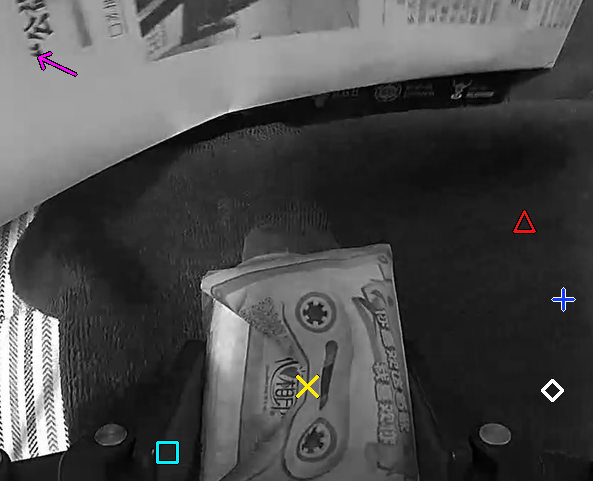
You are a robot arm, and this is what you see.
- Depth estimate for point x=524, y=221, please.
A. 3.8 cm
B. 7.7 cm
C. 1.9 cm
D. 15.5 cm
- D
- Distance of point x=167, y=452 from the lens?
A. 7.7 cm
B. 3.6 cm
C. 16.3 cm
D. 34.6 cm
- A
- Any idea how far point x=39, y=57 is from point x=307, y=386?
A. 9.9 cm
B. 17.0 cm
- A
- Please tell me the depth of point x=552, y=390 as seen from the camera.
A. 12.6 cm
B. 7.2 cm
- A
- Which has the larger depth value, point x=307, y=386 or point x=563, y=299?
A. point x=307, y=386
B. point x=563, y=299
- B
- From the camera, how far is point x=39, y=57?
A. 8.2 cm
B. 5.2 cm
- A
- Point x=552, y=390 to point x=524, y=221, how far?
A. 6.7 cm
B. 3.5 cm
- A
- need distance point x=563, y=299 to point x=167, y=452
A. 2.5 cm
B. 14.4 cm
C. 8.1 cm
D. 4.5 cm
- B
